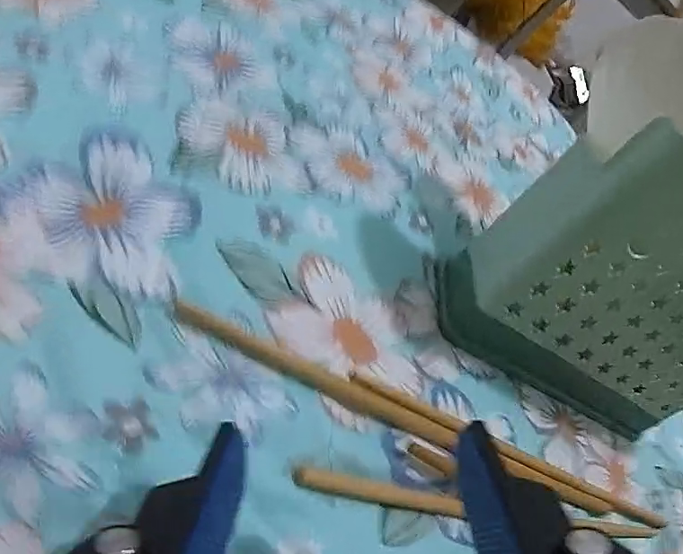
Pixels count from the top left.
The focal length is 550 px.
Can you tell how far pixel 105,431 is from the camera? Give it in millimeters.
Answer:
Pixel 105,431 sits about 138 mm away.
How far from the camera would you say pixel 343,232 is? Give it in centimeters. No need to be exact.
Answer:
It's roughly 25 cm from the lens.
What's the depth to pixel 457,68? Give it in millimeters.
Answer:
I'd estimate 444 mm.
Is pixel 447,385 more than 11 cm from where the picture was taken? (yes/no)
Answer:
yes
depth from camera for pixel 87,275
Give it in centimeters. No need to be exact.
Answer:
The depth is 16 cm.
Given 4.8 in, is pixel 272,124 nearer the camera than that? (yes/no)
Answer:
no
